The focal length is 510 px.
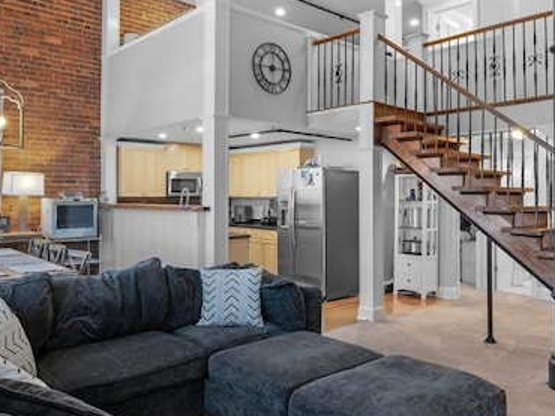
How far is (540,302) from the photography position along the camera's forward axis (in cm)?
640

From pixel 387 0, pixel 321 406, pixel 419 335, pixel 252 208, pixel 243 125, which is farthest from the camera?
pixel 252 208

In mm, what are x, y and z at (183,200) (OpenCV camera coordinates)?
(-1449, -116, 8022)

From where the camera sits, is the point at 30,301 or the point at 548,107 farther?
the point at 548,107

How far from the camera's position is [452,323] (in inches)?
213

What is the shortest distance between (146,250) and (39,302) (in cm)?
296

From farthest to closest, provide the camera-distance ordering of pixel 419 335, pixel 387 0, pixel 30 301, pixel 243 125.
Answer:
pixel 387 0, pixel 243 125, pixel 419 335, pixel 30 301

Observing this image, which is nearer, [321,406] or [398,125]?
[321,406]

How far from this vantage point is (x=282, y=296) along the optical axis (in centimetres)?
353

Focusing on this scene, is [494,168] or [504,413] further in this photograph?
[494,168]

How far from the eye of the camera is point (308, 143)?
8.14 metres

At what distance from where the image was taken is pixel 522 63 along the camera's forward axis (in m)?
6.01

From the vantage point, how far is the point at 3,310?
252cm

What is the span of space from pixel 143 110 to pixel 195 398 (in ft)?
13.6

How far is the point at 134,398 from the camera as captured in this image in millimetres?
2739

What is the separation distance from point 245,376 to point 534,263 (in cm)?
266

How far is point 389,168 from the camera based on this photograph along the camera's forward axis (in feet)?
22.0

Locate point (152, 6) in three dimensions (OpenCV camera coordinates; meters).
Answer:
(-1.82, -2.93, 7.58)

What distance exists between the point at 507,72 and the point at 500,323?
3.06m

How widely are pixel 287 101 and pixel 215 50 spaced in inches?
44.1

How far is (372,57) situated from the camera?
5533mm

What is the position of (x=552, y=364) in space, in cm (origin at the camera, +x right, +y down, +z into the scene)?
(193, 110, 353)

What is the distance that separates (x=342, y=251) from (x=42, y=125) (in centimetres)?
418
